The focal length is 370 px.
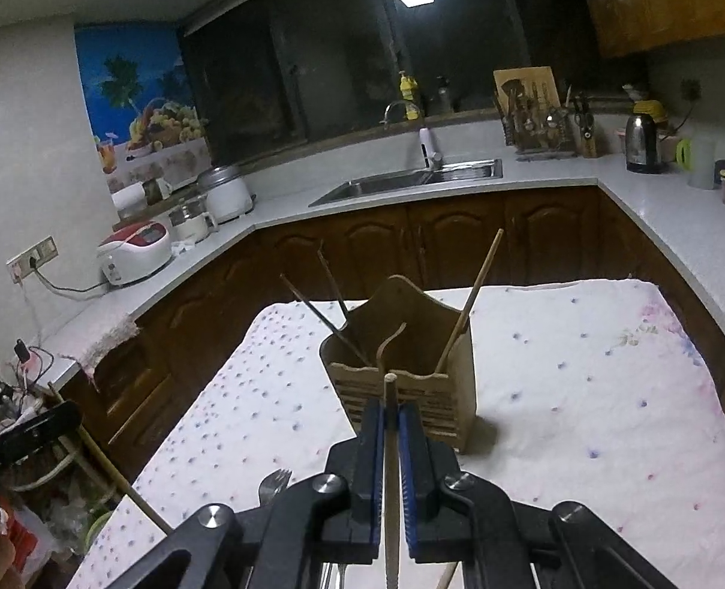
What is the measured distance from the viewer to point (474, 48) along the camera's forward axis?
146.8 cm

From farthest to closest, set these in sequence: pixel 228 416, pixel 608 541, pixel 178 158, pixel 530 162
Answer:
pixel 178 158 > pixel 530 162 > pixel 228 416 > pixel 608 541

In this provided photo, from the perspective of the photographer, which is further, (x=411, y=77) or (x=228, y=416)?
(x=411, y=77)

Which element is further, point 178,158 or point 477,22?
point 178,158

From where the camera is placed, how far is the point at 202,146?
6.840ft

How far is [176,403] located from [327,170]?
4.438 ft

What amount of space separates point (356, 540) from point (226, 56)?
2.498m

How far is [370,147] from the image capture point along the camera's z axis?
174.4 centimetres

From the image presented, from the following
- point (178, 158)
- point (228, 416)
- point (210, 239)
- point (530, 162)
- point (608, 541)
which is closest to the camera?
point (608, 541)

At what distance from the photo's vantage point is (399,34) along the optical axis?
60.78 inches

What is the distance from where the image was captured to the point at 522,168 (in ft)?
4.135

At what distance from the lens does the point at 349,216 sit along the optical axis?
1.400m

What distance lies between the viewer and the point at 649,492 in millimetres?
234

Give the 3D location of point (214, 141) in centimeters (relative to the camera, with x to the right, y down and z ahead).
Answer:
(-97.0, -100.1, 212.7)

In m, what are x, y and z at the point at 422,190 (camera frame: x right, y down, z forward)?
(0.212, -0.376, 1.279)

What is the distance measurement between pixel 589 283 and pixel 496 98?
1.195m

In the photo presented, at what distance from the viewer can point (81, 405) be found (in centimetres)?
78.9

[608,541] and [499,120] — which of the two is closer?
[608,541]

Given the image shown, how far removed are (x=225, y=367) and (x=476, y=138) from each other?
58.26 inches

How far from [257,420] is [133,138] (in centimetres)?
188.1

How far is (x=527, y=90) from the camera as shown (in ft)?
4.168

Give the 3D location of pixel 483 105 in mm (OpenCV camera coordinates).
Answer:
(581, -948, 1587)

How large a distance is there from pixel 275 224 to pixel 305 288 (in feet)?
1.033
